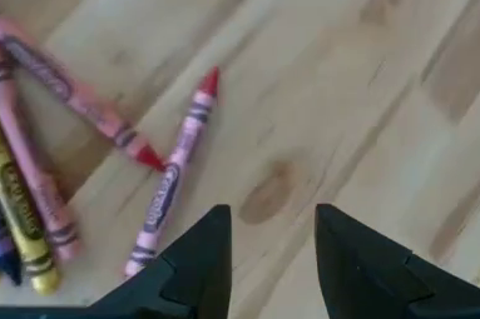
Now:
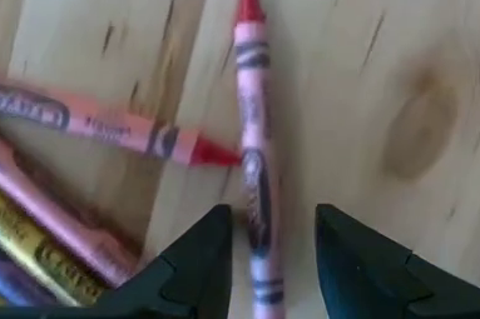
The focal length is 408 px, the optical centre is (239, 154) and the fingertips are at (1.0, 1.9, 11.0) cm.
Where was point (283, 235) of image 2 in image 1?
[167, 225]
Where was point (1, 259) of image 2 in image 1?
out of view
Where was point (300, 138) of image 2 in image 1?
[202, 171]
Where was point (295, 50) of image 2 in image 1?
[221, 121]
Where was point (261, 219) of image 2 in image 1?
[160, 209]
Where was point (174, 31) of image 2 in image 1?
[161, 75]
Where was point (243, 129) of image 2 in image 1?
[174, 151]
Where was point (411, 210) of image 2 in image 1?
[243, 244]
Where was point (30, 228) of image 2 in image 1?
[5, 149]
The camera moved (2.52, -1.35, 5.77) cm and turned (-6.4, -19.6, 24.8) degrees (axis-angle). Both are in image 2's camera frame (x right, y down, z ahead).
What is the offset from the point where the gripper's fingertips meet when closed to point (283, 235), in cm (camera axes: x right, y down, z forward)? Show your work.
Same point in image 1: (167, 225)
Lens distortion: small
Without the rotation = (167, 225) rotated by (6.4, 19.6, -24.8) degrees = (330, 174)
Disparity in y = 174 − 235 = -61 px
Pixels from centre = 174 − 154 = 20 px
Depth = (focal length × move down − pixels from centre × move ahead) / disparity = (408 × (-1.35) − 20 × 5.77) / (-61) = (-550.8 − 115.4) / (-61) = -666.2 / (-61) = 10.9 cm
Right of the camera = (x − centre x) × depth / focal length = (283 − 239) × 10.9 / 408 = 1.2 cm
Down from the camera = (y − centre y) × depth / focal length = (235 − 154) × 10.9 / 408 = 2.2 cm
Offset = (right, down, depth) − fingertips = (1.2, 2.2, 10.9) − (1.0, 1.9, 11.0) = (0.2, 0.3, -0.1) cm
Between the fingers? yes
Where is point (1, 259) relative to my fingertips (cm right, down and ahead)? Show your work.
Same point in image 1: out of view, so can't triangulate
Estimated depth ≈ 10.3 cm
Right of the camera = (x − centre x) × depth / focal length = (1 − 239) × 10.3 / 408 = -6.0 cm
Down from the camera = (y − centre y) × depth / focal length = (259 − 154) × 10.3 / 408 = 2.7 cm
Offset = (right, down, depth) − fingertips = (-6.0, 2.7, 10.3) − (1.0, 1.9, 11.0) = (-7.0, 0.8, -0.7) cm
Between the fingers? no
